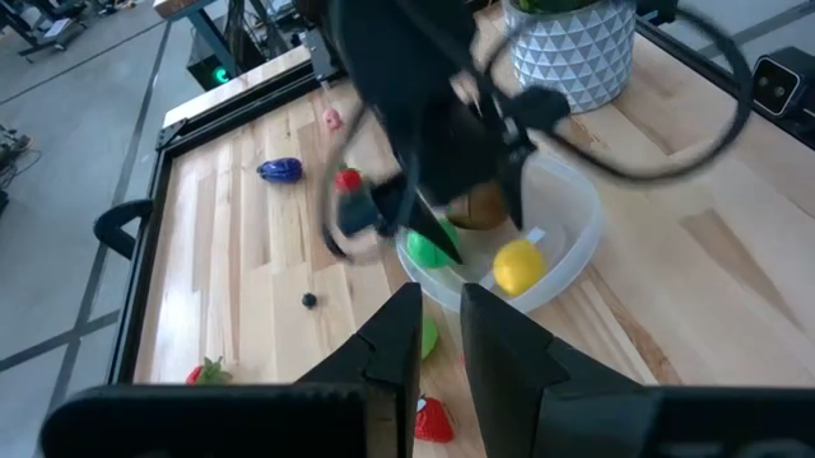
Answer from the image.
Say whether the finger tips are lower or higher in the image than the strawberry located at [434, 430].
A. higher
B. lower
A. higher
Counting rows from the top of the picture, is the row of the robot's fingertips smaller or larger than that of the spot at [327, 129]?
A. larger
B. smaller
A. larger
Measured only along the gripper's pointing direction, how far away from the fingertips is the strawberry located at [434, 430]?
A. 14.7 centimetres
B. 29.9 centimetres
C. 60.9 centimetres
A. 14.7 centimetres
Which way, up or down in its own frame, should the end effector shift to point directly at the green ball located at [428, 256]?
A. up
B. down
B. down
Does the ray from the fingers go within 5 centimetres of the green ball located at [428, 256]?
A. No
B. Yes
A. No
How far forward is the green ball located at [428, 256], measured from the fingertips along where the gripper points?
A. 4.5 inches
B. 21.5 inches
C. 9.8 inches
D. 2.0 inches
C. 9.8 inches
